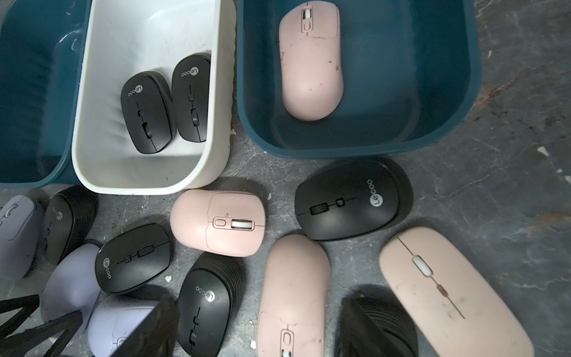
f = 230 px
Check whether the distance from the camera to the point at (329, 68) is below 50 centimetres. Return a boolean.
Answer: True
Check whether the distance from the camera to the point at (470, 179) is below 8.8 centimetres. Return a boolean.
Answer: False
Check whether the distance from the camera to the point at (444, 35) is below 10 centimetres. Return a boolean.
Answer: False
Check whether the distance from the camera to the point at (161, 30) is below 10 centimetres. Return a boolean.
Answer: False
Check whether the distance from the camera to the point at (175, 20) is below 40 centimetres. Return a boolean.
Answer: True
